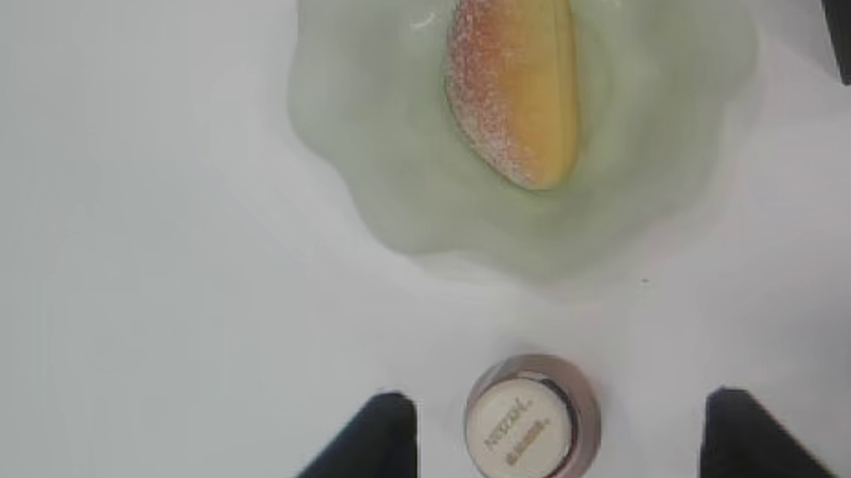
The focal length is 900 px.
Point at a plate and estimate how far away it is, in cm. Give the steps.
Position in the image: (662, 19)
Opposite edges: (300, 11), (741, 88)
Size in pixels = √((741 - 300)² + (88 - 11)²) = 448 px
Real size ≈ 21.2 cm
Distance = focal length × real size / size in pixels = 900 × 21.2 / 448 = 42.6 cm
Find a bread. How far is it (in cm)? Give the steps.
Position in the image: (511, 81)
Opposite edges: (447, 69), (576, 69)
Size in pixels = 576 - 447 = 129 px
Real size ≈ 6.0 cm
Distance = focal length × real size / size in pixels = 900 × 6.0 / 129 = 41.9 cm
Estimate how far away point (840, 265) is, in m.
0.451
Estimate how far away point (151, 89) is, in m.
0.487
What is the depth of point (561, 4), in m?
0.431
